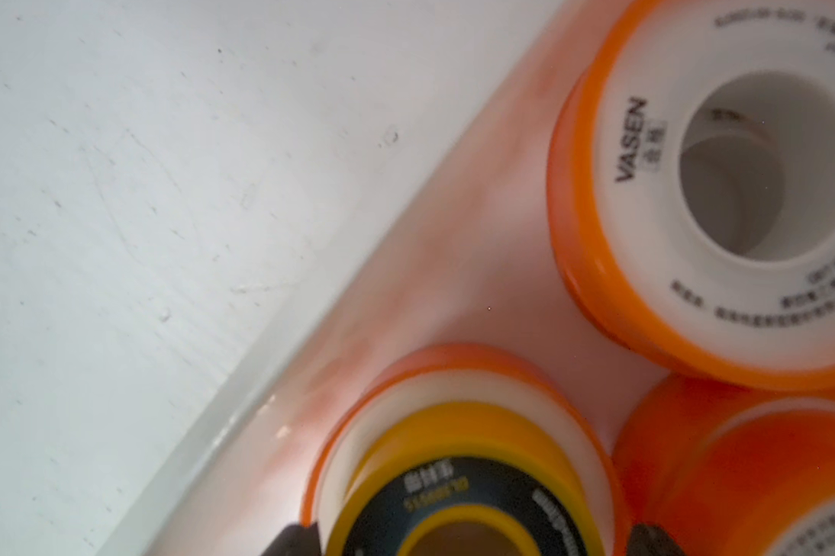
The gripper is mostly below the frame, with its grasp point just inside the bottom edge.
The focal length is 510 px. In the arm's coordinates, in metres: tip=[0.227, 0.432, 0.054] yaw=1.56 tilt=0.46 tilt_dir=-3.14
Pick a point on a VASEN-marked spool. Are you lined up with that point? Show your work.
VASEN-marked spool: pixel (639, 139)
Spot straight below the gripper: (466, 466)
Offset right in the picture ≈ 0.028 m
Offset up in the picture ≈ 0.070 m
Picture right, in the arm's axes = (cos(yaw), sin(yaw)) = (cos(1.56), sin(1.56)) = (0.011, 1.000)
Picture up, in the arm's axes = (-sin(yaw), cos(yaw)) = (-1.000, 0.011)
Move = offset right * picture right + offset up * picture up = 0.028 * (0.011, 1.000) + 0.070 * (-1.000, 0.011) = (-0.070, 0.029) m
Target = tip + move = (0.227, 0.432) + (-0.070, 0.029) = (0.157, 0.461) m
Length of the move = sqrt((-0.070)^2 + 0.029^2) = 0.076 m
Lined up (within 0.02 m)? 0.076 >= 0.02, so no
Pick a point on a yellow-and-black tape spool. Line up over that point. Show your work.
Yellow-and-black tape spool: pixel (465, 482)
Spot straight below the gripper: (466, 466)
Offset right in the picture ≈ 0.000 m
Offset up in the picture ≈ 0.018 m, ignoring height (the point only appears below the landing spot because of the viewpoint)
Picture right, in the arm's axes = (cos(yaw), sin(yaw)) = (cos(1.56), sin(1.56)) = (0.011, 1.000)
Picture up, in the arm's axes = (-sin(yaw), cos(yaw)) = (-1.000, 0.011)
Move = offset right * picture right + offset up * picture up = 0.000 * (0.011, 1.000) + 0.018 * (-1.000, 0.011) = (-0.018, 0.000) m
Target = tip + move = (0.227, 0.432) + (-0.018, 0.000) = (0.209, 0.432) m
Length of the move = sqrt((-0.018)^2 + 0.000^2) = 0.018 m
Lined up before moving (within 0.02 m)? 0.018 < 0.02, so yes
